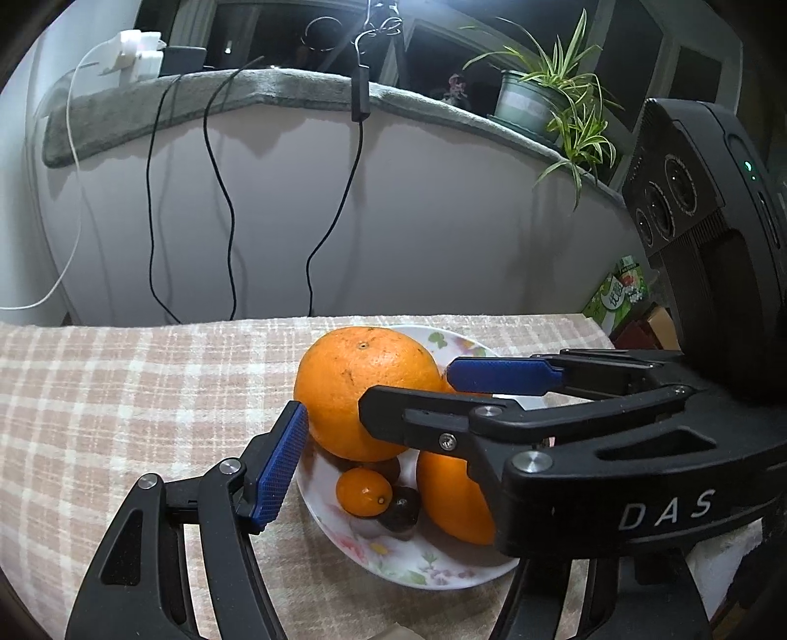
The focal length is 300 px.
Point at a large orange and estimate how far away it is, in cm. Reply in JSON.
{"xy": [348, 361], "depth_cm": 12.7}
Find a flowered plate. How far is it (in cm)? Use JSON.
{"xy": [436, 560], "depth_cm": 12.0}
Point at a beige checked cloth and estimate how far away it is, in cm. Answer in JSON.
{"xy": [167, 418], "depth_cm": 15.3}
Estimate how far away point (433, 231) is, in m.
0.437
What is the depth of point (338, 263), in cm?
43.3
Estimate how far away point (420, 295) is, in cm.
52.8
